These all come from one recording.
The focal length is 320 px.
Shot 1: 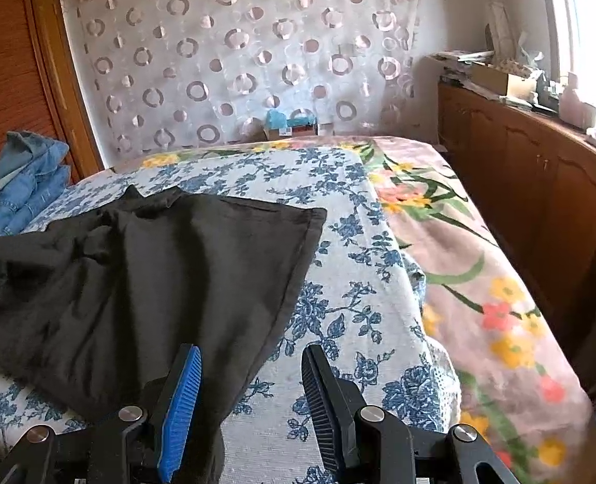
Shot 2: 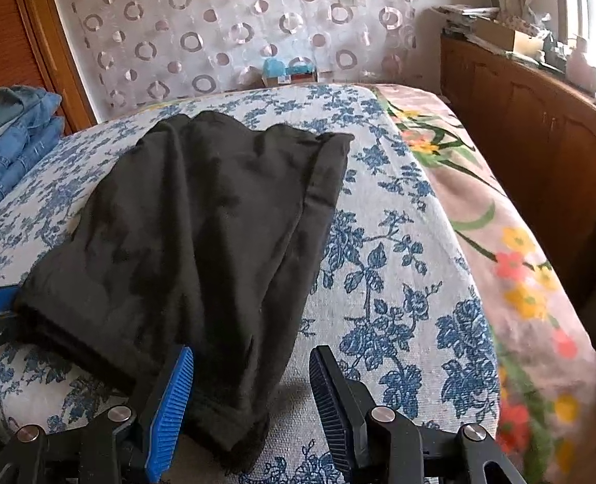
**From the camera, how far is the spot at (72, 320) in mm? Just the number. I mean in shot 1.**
205

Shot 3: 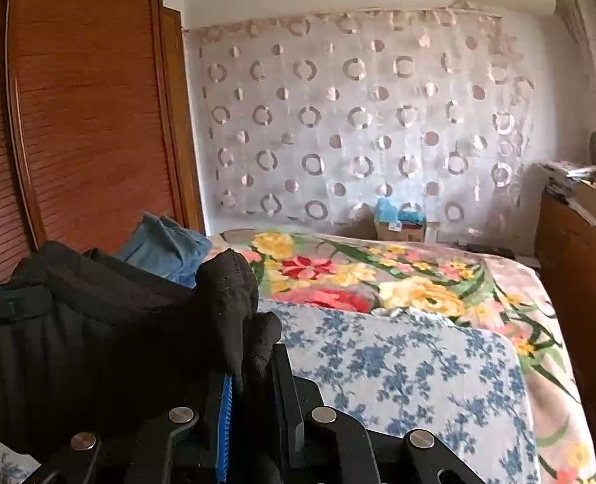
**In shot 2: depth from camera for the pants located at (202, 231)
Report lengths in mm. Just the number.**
188

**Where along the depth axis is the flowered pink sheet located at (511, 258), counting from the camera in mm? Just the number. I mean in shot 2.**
533

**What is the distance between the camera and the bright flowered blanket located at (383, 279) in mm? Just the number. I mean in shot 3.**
1220

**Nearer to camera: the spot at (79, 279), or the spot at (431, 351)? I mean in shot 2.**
spot at (431, 351)

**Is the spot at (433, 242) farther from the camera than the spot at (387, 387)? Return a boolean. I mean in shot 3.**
true

